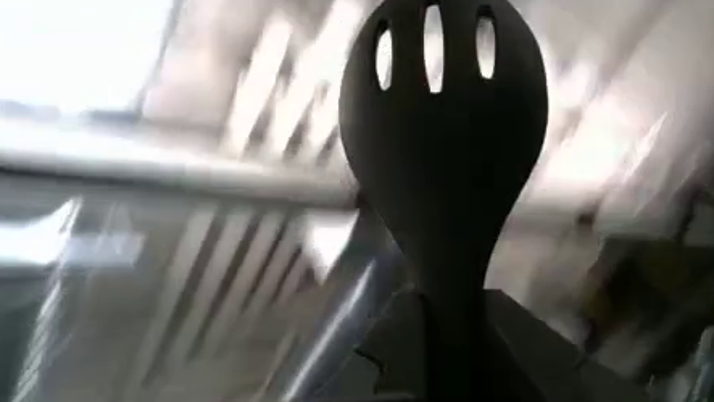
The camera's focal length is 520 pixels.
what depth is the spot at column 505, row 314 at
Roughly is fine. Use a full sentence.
The spot at column 505, row 314 lies at roughly 4 inches from the camera.
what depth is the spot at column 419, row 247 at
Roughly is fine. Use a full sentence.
Seen from the camera, the spot at column 419, row 247 lies at a depth of 4 inches.
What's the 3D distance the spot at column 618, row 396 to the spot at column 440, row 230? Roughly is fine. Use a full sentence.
The 3D distance between the spot at column 618, row 396 and the spot at column 440, row 230 comes to 2 inches.
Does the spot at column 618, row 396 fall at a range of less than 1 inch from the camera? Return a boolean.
false
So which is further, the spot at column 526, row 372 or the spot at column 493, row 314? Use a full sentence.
Ranking the spot at column 526, row 372 and the spot at column 493, row 314 by depth, the farther comes out as the spot at column 493, row 314.
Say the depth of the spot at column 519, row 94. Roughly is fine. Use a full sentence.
The depth of the spot at column 519, row 94 is 4 inches.
